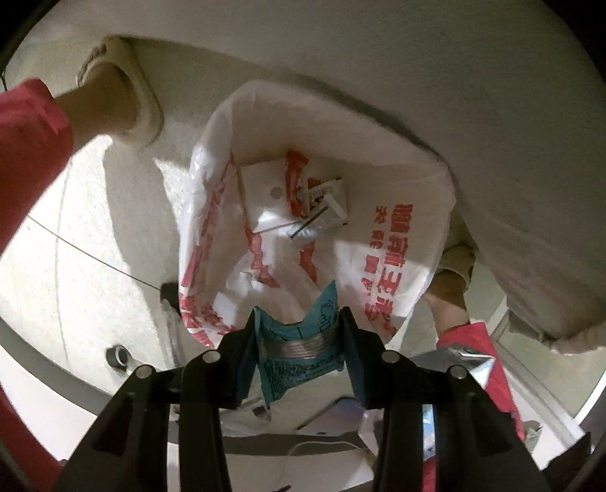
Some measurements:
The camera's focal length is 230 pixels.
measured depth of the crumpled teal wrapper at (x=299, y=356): 0.093 m
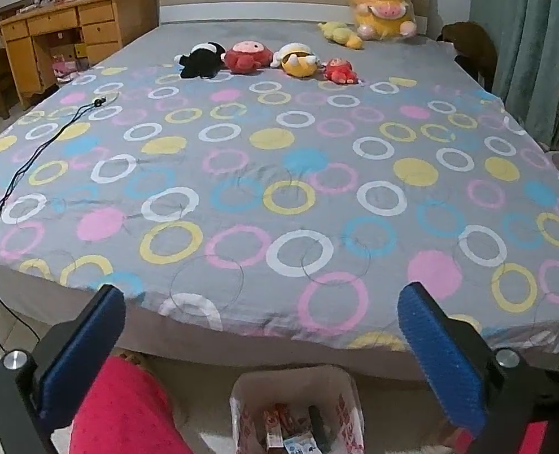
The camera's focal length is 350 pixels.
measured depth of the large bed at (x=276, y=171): 0.736 m
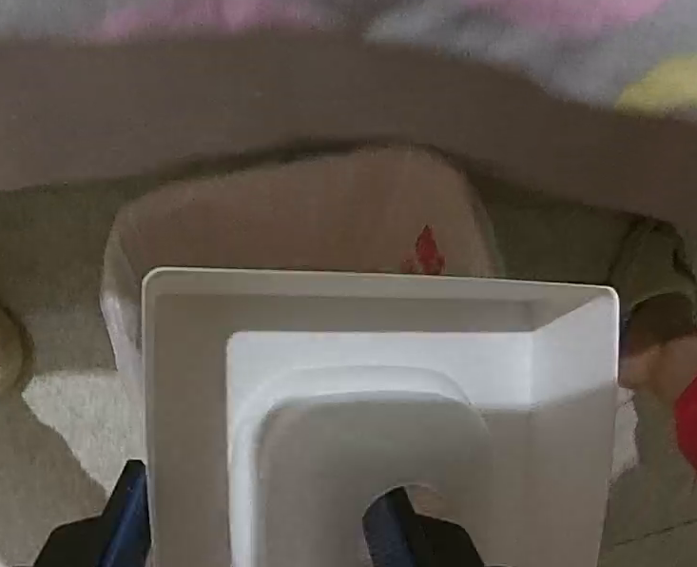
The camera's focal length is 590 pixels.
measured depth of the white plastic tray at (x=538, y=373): 0.142 m
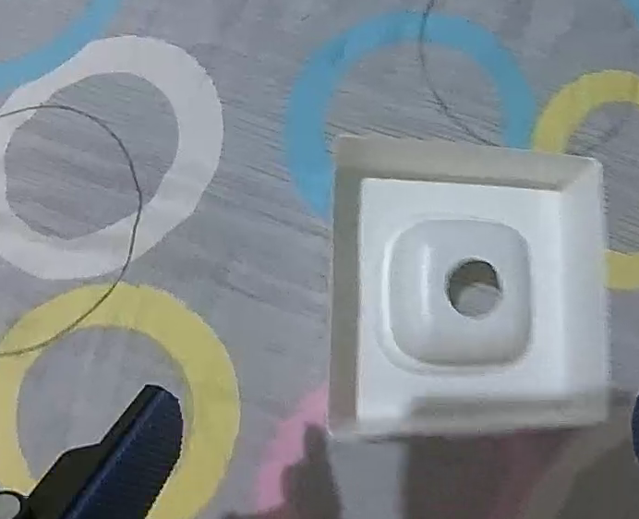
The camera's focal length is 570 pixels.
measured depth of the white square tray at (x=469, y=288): 0.208 m
